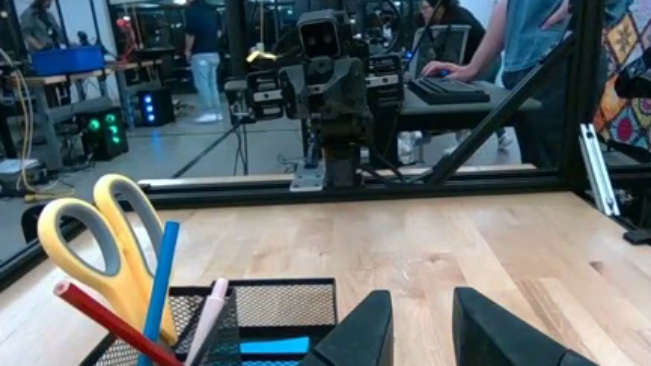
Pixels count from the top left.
[INFO] estimated depth of the red pencil near 113,326: 22.5 centimetres
[INFO] range to the pale pen near 201,338: 25.4 centimetres
[INFO] range to the blue pen near 158,305: 26.1 centimetres
[INFO] pixel 8,98/pixel 285,193 farther from lens: pixel 8,98
[INFO] depth reading for pixel 58,50: 440.1 centimetres
[INFO] distance between the red pencil near 113,326 and pixel 0,42: 487.9 centimetres
